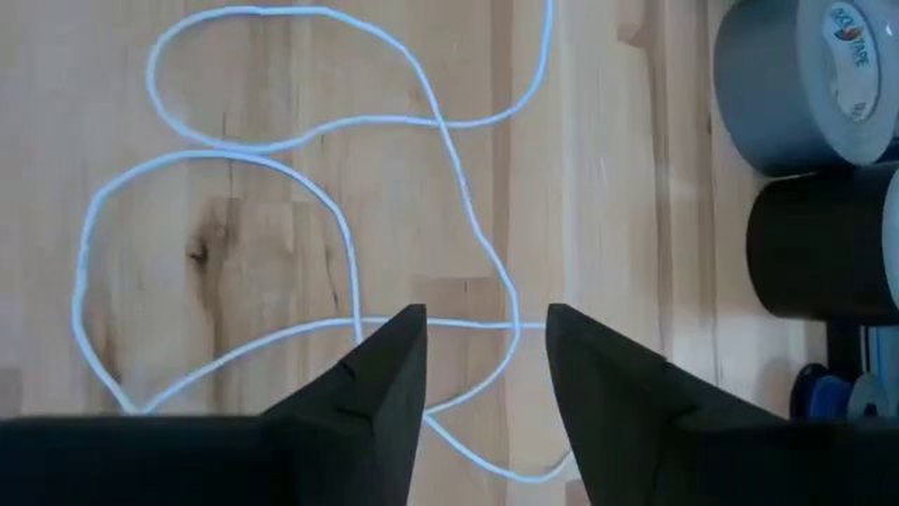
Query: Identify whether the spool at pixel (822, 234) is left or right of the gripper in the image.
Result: right
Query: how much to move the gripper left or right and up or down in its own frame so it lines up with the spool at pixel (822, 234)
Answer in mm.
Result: 227mm to the right; 34mm down
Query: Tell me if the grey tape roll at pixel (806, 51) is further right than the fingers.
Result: yes
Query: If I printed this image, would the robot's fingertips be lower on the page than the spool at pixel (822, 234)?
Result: yes
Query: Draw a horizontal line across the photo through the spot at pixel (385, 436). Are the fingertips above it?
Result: yes
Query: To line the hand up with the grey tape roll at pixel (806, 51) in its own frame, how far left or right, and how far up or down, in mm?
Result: 208mm to the right; 74mm up
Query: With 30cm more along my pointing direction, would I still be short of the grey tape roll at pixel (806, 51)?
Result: no
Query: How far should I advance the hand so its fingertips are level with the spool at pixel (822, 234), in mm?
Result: around 173mm
